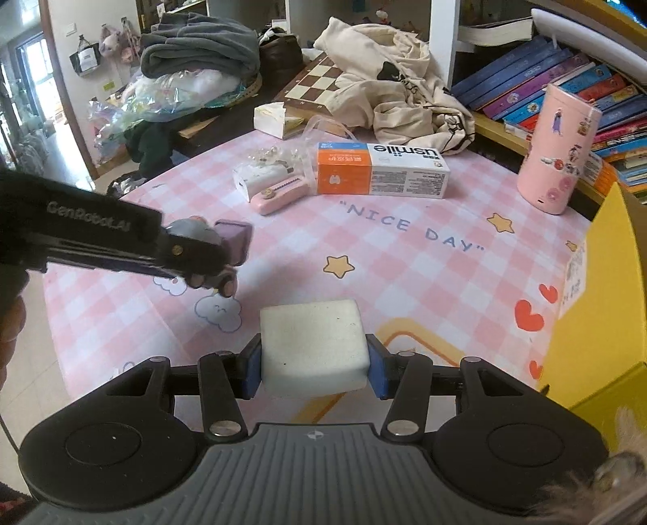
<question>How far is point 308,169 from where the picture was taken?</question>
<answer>12.5 inches</answer>
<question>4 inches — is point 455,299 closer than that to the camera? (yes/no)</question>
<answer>no</answer>
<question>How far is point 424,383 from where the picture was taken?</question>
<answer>2.9 inches</answer>
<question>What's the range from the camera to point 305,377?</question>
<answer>4.4 inches</answer>
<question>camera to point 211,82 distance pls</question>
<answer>16.4 inches</answer>
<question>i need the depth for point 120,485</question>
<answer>1.3 inches</answer>
